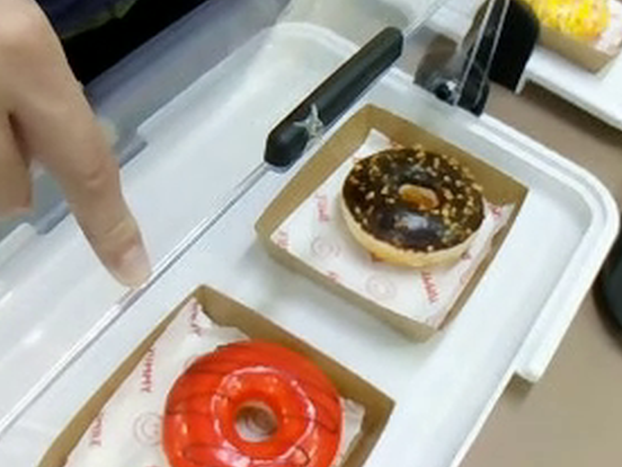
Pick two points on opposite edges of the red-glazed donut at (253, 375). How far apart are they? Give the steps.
True size ≈ 9.0 cm
Opposite edges: (165, 425), (341, 425)
Size in pixels = 341 - 165 = 176 px
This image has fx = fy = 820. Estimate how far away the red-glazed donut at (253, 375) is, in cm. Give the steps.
Depth = focal length * true size / size in pixels = 820 * 9.0 / 176 = 41.9 cm
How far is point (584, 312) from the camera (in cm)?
53.0
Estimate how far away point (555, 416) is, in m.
0.480
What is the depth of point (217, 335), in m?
0.456
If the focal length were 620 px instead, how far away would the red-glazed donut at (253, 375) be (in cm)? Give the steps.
Depth = focal length * true size / size in pixels = 620 * 9.0 / 176 = 31.7 cm
